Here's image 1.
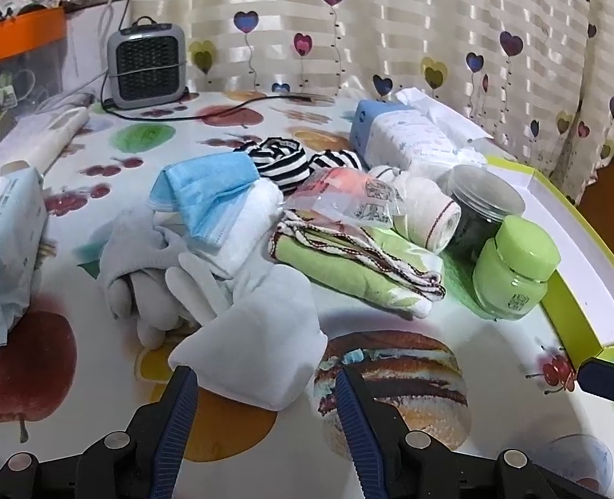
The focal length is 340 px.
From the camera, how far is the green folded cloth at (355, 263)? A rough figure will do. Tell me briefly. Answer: Roughly 205 mm.
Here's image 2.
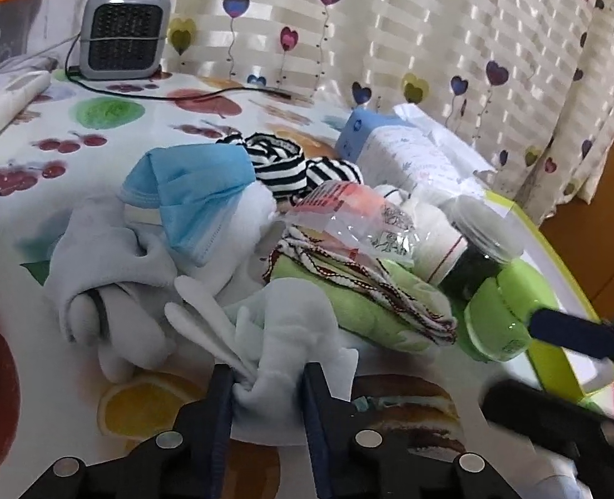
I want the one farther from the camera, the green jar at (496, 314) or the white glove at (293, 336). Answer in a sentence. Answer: The green jar is further.
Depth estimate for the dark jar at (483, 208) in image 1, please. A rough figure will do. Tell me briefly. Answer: 232 mm or so.
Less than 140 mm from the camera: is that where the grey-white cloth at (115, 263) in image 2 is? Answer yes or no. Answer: Yes
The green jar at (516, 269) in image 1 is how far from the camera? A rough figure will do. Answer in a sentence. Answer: It's about 199 mm away.
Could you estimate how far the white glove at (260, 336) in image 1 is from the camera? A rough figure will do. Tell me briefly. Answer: 142 mm.
